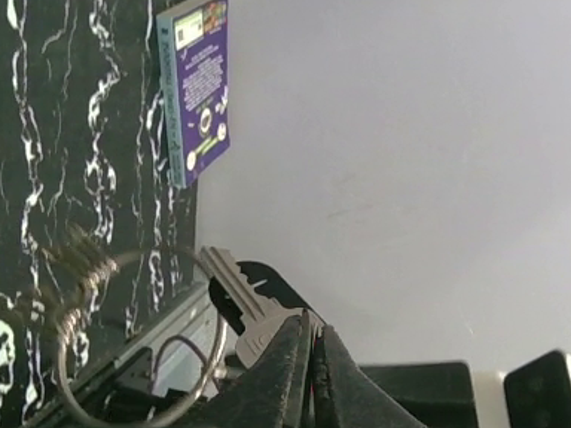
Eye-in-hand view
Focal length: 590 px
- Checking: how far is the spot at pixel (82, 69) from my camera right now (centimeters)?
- 51.2 centimeters
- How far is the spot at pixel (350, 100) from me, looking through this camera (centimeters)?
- 75.6 centimeters
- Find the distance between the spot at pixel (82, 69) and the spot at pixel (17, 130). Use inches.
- 3.7 inches
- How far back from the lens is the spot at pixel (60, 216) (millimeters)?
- 512 millimeters
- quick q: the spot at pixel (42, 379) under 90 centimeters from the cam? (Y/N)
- Y
